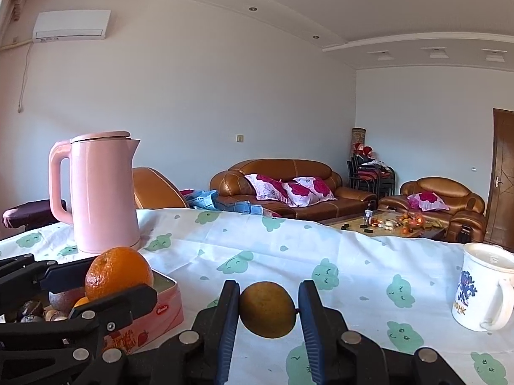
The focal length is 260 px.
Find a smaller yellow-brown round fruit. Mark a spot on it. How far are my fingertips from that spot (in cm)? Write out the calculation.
Where the fingertips would meet: at (269, 292), depth ≈ 12.9 cm
Smaller yellow-brown round fruit: at (268, 309), depth ≈ 10.8 cm
Ahead = object depth − fingertip depth = 10.8 − 12.9 = -2.1 cm
Right of the fingertips ≈ 0.0 cm
Down from the fingertips ≈ 0.2 cm
Straight-line distance = √(ahead² + right² + down²) = √((-2.1)² + 0.0² + 0.2²) = 2.1 cm
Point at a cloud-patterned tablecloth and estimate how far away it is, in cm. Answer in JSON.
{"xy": [348, 268], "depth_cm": 38.8}
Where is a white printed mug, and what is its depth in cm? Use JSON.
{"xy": [483, 289], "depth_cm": 22.0}
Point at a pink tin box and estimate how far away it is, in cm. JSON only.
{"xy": [163, 310], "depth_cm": 24.0}
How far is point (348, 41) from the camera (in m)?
3.166
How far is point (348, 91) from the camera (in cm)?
412.3
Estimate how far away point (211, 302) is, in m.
0.311
